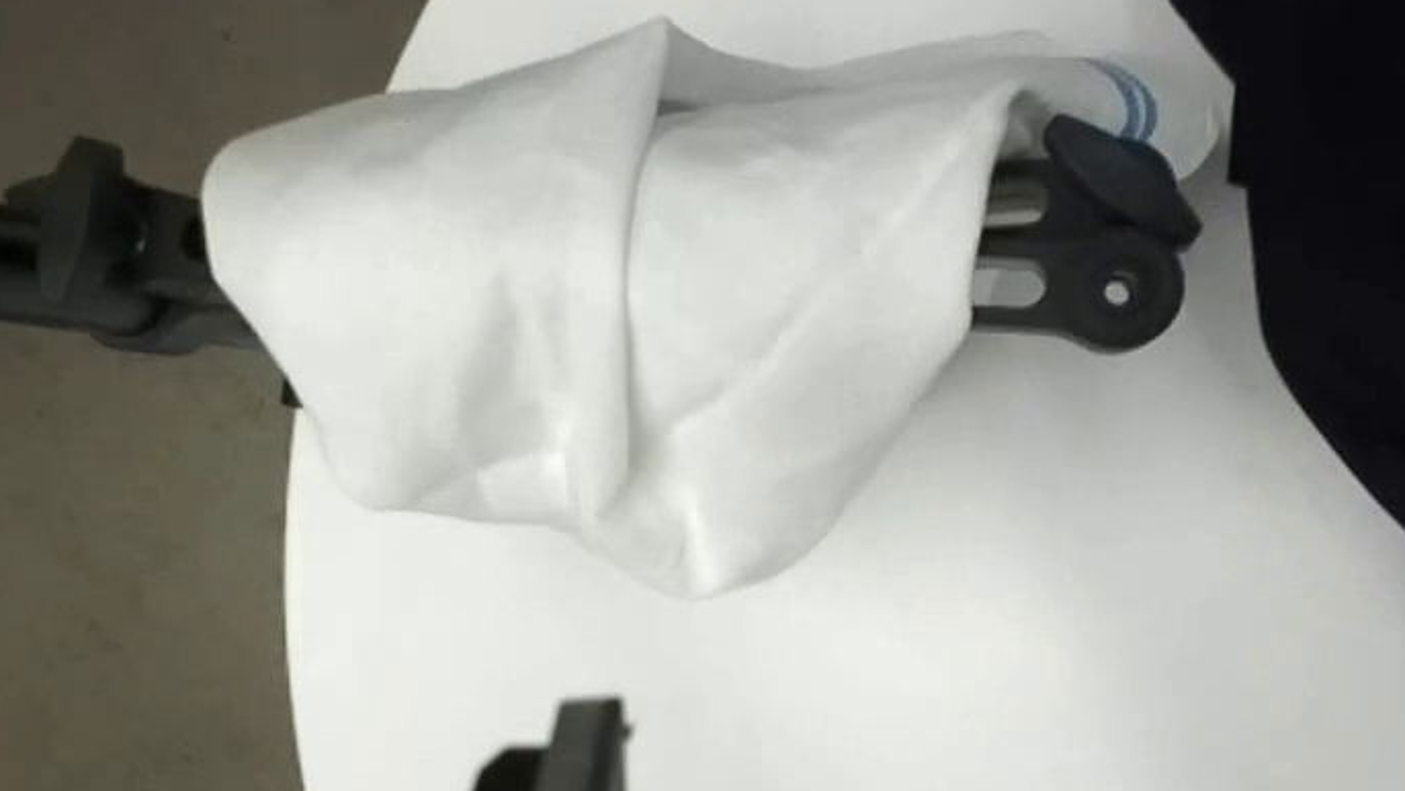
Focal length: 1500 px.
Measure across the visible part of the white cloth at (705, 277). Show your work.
Actual size ≈ 13.0 cm
Endpoints: (691, 595), (715, 52)
Size in the image = √((715 - 691)² + (595 - 52)²) = 544 px
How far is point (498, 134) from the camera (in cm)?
32.3
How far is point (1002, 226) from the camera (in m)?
0.307
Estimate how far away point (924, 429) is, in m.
0.572
